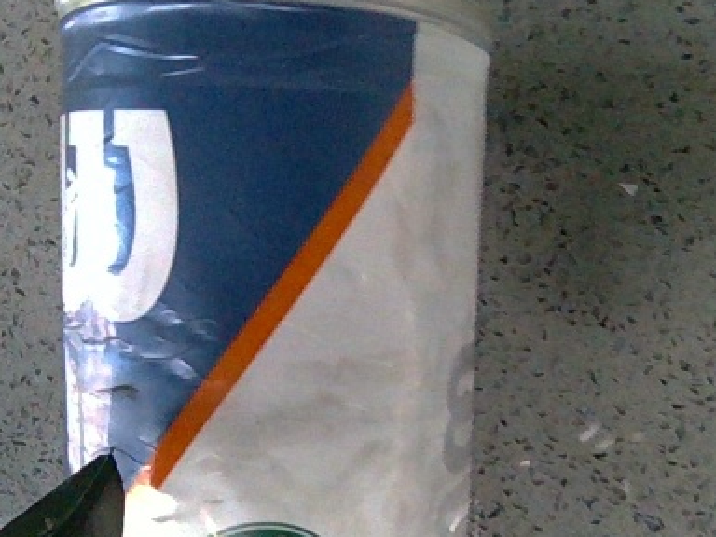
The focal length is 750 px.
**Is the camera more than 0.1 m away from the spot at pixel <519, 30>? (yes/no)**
yes

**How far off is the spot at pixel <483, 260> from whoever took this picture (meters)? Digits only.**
0.165

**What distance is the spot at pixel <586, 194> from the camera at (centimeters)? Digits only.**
15.9

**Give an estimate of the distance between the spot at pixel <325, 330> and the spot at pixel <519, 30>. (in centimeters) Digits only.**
9.1

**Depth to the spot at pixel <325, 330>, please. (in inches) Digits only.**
4.1

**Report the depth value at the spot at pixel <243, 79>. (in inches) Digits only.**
3.9

